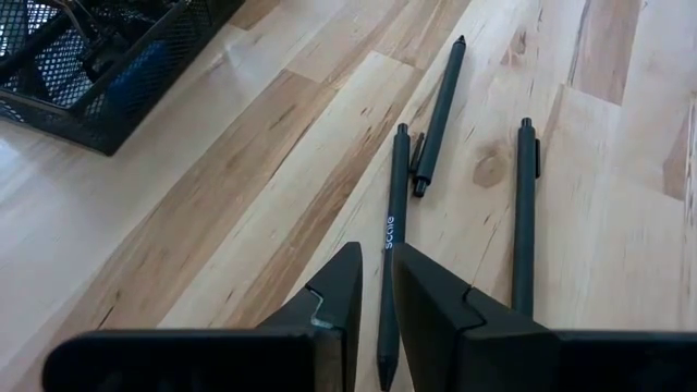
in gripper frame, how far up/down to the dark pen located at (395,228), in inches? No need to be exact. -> down 1
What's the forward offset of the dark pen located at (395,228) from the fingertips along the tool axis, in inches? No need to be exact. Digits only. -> 3
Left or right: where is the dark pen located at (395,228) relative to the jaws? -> right
